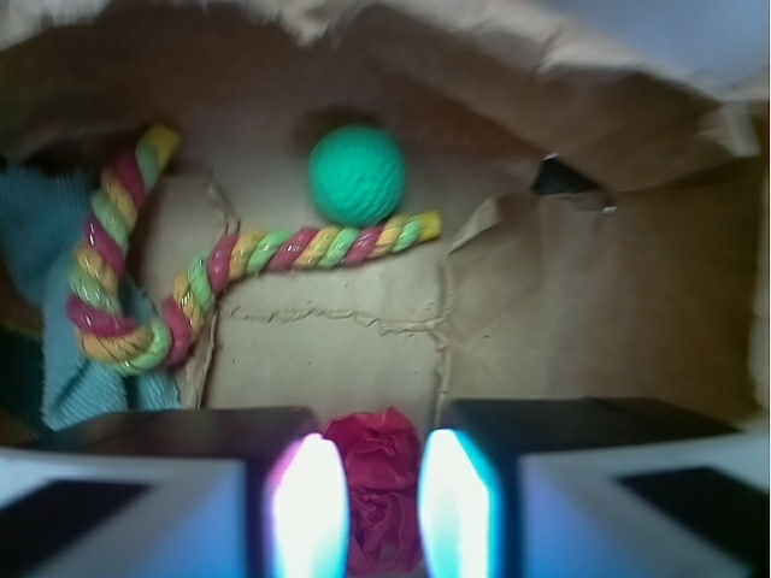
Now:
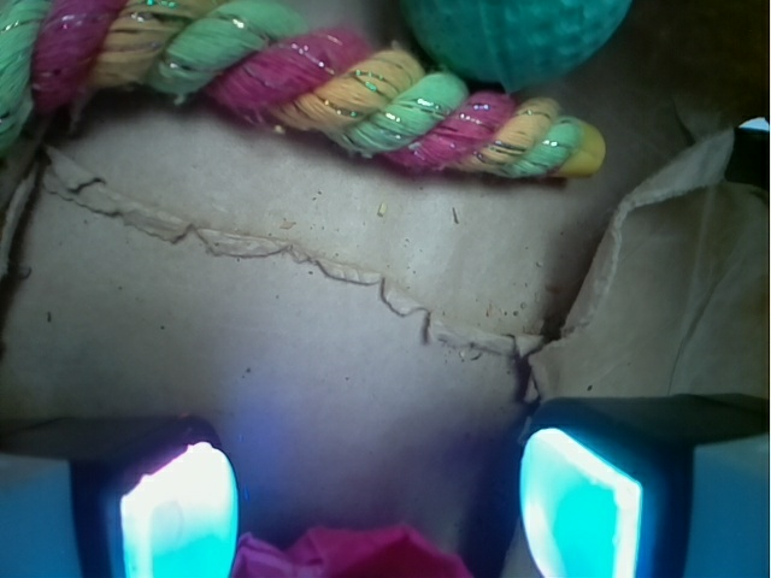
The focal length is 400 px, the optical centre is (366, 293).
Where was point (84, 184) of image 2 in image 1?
[233, 311]
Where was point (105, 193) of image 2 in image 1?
[241, 312]
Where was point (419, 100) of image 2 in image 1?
[337, 245]
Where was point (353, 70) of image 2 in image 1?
[310, 243]
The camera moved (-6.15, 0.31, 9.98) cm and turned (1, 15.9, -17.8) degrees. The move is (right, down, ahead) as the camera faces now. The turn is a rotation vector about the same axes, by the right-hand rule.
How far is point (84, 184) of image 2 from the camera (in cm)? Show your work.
Match in image 1: (233, 311)
Lens distortion: too large to triangulate
Depth ≈ 6.3 cm
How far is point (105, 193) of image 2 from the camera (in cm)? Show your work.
Match in image 1: (241, 312)
Lens distortion: too large to triangulate
Depth ≈ 6.4 cm
